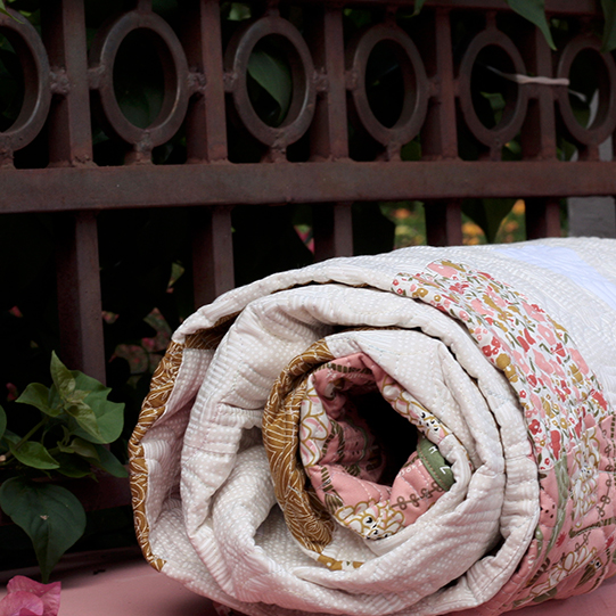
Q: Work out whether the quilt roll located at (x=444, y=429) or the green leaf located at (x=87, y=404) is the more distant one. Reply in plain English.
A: I think the green leaf.
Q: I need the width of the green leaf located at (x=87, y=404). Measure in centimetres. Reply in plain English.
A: 3.3 centimetres, roughly.
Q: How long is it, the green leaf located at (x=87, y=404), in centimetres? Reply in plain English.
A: Approximately 6.2 centimetres.
